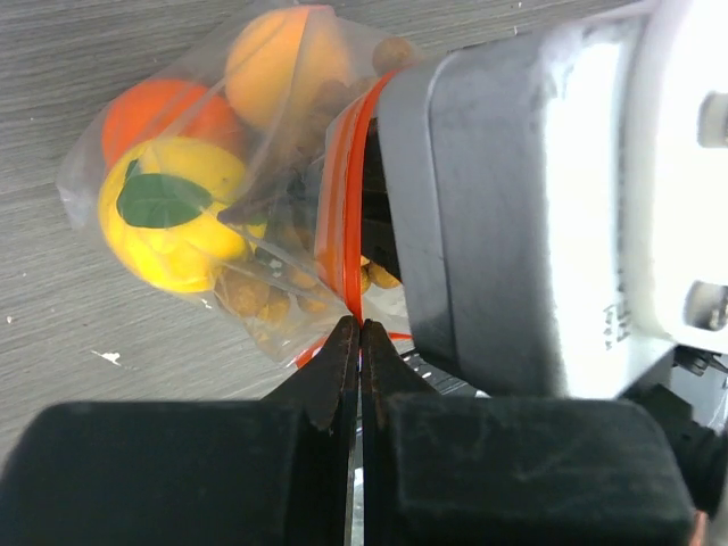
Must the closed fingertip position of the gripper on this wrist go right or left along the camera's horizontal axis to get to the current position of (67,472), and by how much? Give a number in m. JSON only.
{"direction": "left", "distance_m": 0.019}

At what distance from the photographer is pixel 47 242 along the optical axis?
301 millimetres

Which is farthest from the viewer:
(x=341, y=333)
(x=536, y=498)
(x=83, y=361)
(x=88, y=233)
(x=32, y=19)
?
(x=83, y=361)

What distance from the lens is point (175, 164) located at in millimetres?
196

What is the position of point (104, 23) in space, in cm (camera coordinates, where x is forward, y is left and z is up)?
(27.9, 16.4, 15.9)

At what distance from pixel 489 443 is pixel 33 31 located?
0.35 metres

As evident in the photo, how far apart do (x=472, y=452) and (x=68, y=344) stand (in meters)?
0.37

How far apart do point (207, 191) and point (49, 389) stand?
247 mm

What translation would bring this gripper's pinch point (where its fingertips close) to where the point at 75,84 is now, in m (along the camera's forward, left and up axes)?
(0.132, 0.182, 0.139)

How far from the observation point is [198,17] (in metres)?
0.30

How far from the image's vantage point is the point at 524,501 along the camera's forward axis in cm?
3.0

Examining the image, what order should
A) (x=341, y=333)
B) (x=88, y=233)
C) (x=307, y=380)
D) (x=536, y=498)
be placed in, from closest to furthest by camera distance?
1. (x=536, y=498)
2. (x=307, y=380)
3. (x=341, y=333)
4. (x=88, y=233)

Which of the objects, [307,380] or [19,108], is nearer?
[307,380]

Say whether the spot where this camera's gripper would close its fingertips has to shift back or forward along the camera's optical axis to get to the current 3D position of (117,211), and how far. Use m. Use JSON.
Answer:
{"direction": "forward", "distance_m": 0.048}

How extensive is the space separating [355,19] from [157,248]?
0.802ft

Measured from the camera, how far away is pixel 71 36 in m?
0.27

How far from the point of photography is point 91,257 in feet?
1.03

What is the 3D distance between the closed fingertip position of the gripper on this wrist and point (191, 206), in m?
0.10

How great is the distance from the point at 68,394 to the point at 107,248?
0.12 meters

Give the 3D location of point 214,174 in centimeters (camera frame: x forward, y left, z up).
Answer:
(19.6, 6.6, 4.4)

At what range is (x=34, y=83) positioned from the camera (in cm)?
27.4

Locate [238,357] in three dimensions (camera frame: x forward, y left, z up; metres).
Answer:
(0.381, 0.108, -0.070)

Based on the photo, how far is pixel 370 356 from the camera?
10.7cm

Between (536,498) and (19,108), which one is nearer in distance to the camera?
(536,498)

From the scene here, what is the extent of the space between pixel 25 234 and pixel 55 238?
0.055 ft

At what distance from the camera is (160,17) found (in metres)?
0.29

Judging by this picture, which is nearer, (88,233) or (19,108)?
(19,108)
